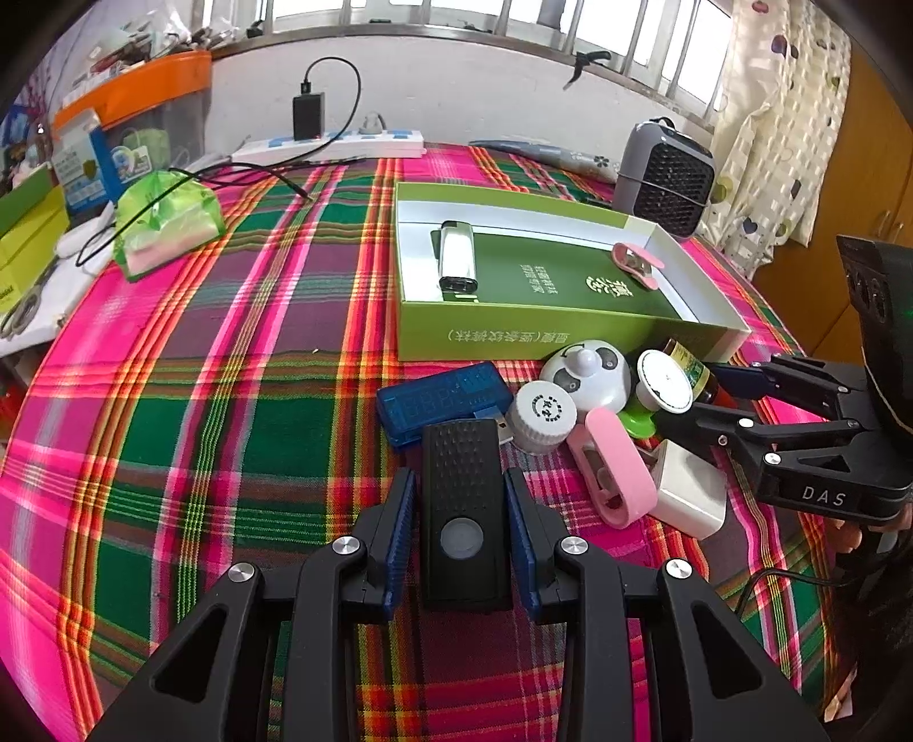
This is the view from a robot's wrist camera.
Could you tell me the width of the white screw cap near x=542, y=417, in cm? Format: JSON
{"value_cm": 2.6}
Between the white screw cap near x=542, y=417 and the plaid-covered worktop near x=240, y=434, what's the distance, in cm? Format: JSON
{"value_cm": 12.4}
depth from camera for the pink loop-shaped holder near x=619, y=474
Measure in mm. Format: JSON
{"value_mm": 117}
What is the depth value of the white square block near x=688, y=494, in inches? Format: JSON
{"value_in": 4.6}
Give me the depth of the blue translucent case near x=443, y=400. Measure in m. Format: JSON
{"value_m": 0.135}
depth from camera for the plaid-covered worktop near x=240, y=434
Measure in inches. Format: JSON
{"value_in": 5.0}
